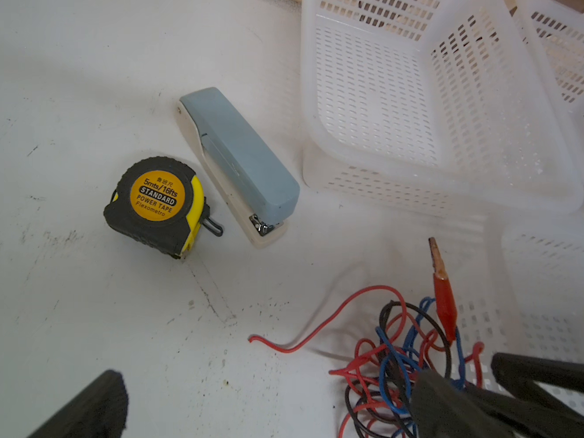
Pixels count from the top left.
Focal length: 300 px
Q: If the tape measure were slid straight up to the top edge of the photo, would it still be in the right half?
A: no
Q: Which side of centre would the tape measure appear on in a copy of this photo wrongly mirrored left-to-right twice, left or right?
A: left
